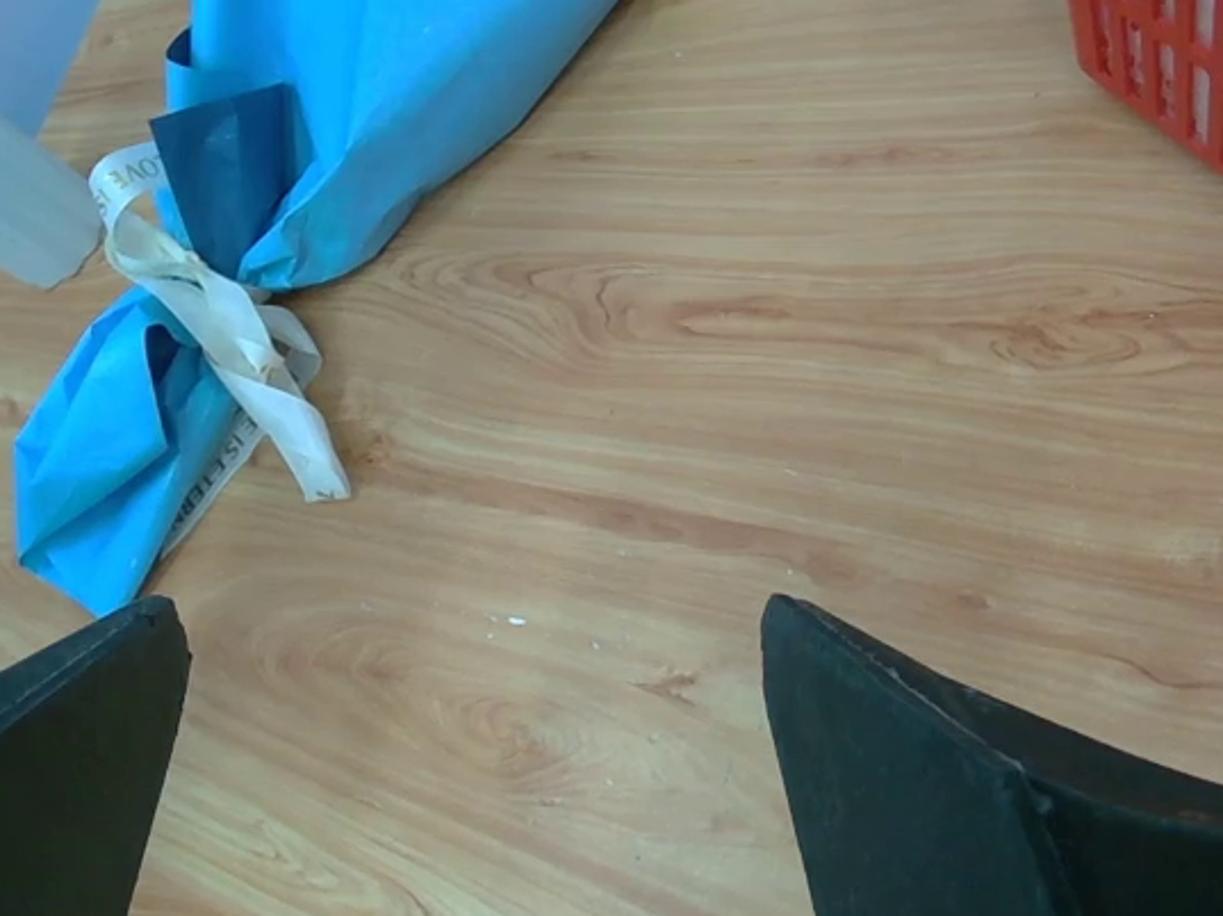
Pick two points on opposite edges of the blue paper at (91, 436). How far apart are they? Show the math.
Actual size ≈ 9.7 cm
Opposite edges: (36, 405), (188, 492)
Apparent size = √((188 - 36)² + (492 - 405)²) = 175 px
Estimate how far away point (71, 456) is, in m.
0.498
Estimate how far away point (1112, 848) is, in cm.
6.6
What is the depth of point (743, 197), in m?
0.434
